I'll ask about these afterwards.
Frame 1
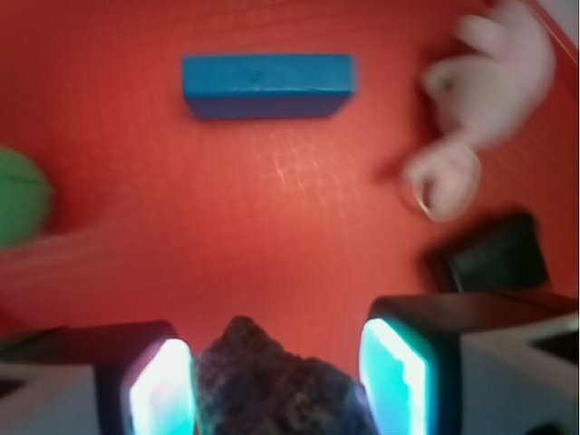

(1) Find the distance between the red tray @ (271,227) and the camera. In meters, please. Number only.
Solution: 0.136
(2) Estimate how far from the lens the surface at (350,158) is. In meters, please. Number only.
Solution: 0.135
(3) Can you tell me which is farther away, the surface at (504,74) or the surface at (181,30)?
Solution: surface at (181,30)
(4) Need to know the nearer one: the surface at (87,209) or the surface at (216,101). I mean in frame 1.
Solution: surface at (216,101)
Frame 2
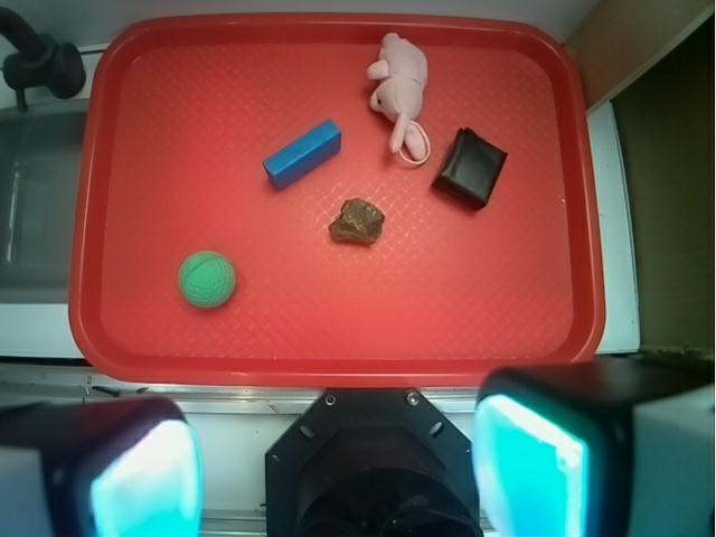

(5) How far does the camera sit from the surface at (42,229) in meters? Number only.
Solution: 0.291
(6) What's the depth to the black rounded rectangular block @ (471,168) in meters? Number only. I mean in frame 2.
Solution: 0.272
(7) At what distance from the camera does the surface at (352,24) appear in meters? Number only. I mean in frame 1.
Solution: 0.129
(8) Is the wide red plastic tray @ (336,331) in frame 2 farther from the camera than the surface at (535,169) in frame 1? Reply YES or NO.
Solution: YES
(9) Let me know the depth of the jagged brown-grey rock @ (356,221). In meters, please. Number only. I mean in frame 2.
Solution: 0.261
